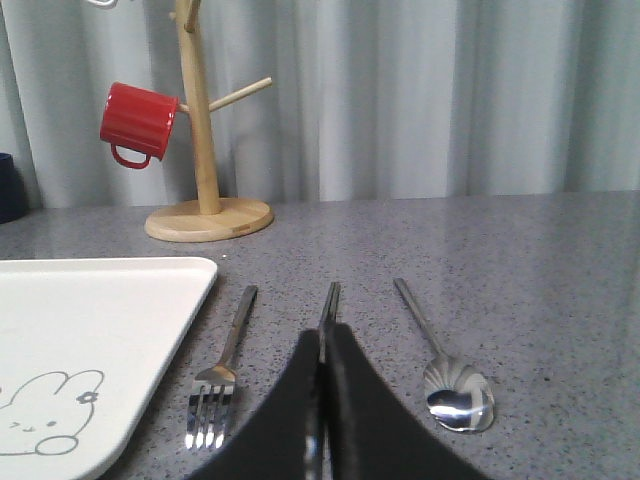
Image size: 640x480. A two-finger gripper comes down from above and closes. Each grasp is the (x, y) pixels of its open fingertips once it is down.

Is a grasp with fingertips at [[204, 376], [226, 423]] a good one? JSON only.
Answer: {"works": false, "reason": "slips"}

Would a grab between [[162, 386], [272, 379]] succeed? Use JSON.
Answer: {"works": false, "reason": "blocked"}

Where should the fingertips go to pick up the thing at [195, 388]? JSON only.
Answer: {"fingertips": [[172, 400], [256, 396]]}

